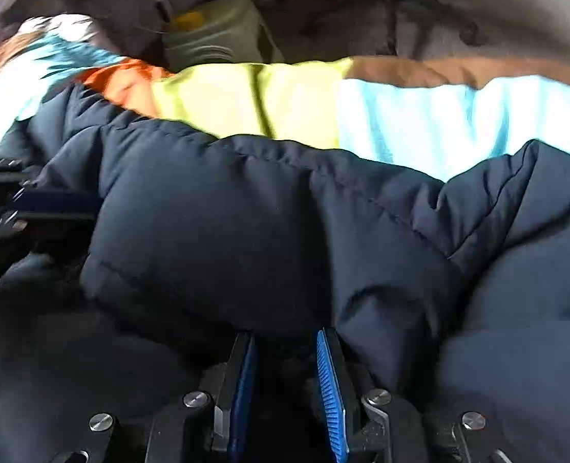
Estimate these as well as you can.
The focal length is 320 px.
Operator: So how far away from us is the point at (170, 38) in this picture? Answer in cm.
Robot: ~63.8 cm
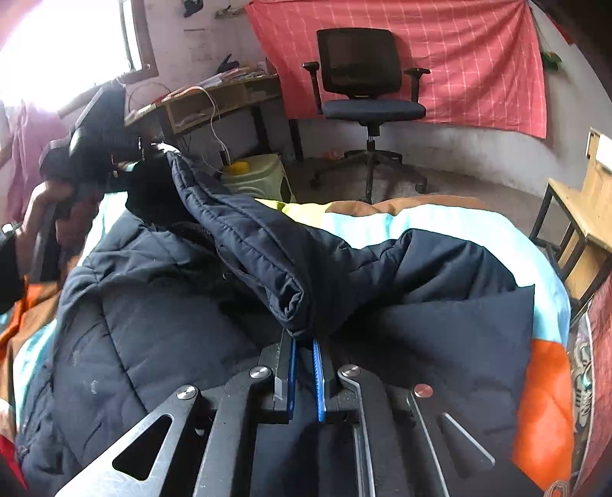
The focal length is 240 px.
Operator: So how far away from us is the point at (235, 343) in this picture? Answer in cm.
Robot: ~13.6 cm
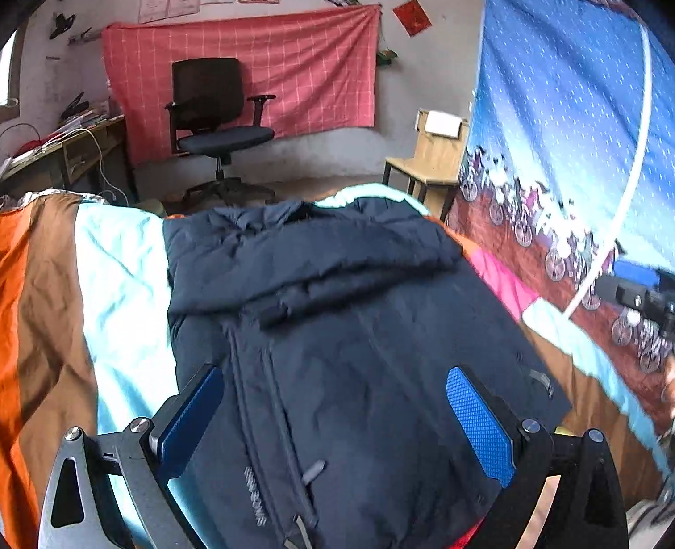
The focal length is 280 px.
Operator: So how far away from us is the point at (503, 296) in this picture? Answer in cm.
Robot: ~47.8 cm
